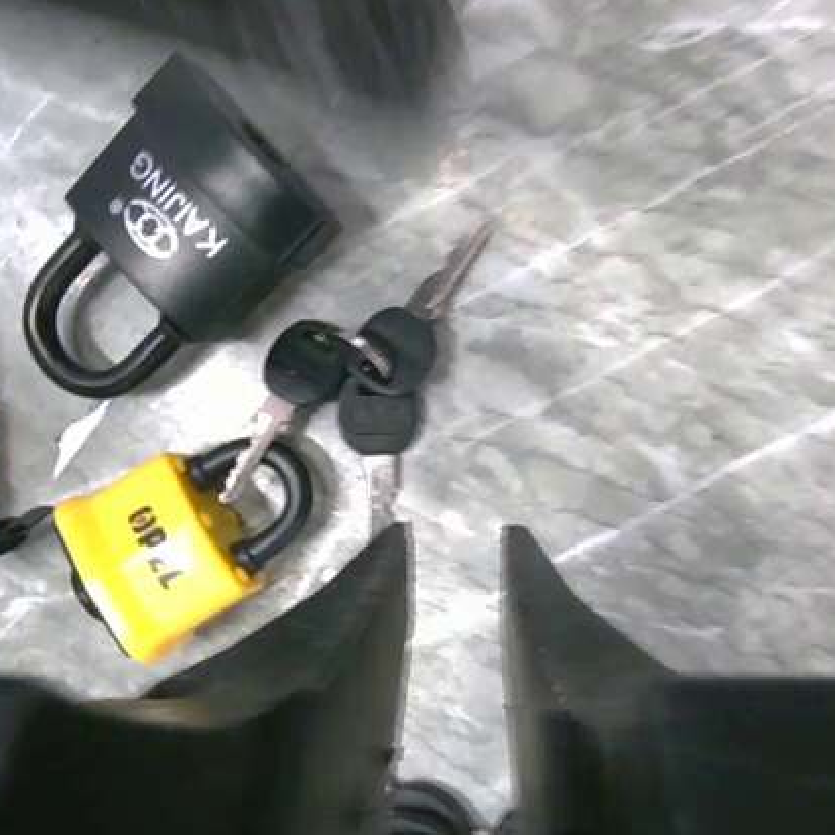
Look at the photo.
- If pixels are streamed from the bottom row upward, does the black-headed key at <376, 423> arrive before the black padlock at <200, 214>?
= yes
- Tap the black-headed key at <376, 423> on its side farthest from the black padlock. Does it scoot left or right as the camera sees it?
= left
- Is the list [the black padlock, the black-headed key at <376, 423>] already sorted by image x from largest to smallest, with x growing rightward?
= no
